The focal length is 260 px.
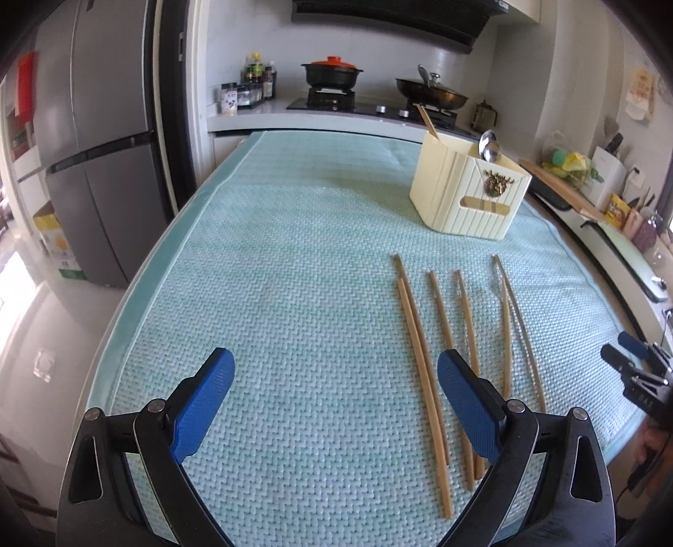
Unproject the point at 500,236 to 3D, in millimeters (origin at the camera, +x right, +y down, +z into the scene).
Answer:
(275, -70, 362)

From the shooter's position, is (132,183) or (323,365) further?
(132,183)

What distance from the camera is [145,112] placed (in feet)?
1.760

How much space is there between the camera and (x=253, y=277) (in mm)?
263

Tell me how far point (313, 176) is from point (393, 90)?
1.037 meters

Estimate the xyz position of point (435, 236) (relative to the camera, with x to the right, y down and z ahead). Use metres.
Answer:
(0.147, -0.061, 0.354)

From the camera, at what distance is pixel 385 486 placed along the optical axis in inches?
5.17

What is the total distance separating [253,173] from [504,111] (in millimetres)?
1266

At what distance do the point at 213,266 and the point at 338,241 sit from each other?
0.153m

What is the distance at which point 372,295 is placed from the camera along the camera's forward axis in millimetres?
260

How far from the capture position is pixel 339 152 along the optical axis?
572 millimetres

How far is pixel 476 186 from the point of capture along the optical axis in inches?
11.88

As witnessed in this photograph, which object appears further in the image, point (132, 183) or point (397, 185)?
point (132, 183)

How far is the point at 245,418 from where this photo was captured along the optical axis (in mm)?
160

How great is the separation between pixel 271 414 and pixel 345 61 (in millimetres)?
1402

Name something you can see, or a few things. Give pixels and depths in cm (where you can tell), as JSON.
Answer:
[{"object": "light blue woven mat", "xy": [295, 261], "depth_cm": 28.5}, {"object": "cream utensil holder", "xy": [469, 192], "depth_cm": 30.8}, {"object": "fridge", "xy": [97, 139]}]

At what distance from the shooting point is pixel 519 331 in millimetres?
239

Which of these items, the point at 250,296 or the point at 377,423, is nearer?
the point at 377,423
